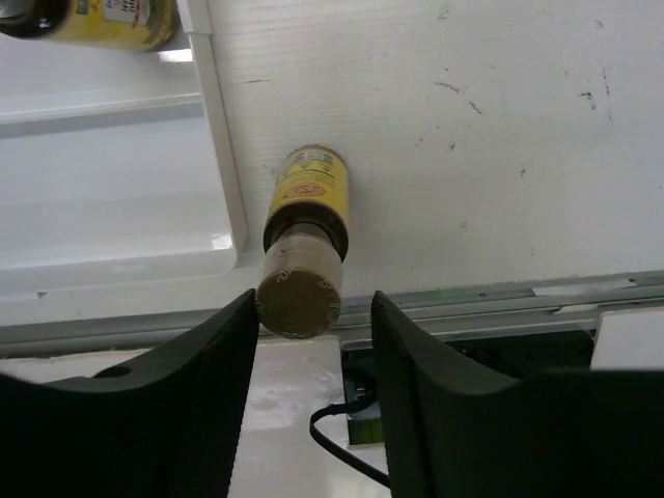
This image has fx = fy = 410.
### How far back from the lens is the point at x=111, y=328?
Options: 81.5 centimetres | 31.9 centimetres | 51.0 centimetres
31.9 centimetres

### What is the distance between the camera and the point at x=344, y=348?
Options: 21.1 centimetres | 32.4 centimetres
32.4 centimetres

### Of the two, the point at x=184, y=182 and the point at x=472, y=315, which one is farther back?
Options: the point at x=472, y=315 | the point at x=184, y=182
the point at x=472, y=315

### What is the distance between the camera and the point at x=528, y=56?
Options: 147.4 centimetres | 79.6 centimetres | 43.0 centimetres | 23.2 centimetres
23.2 centimetres

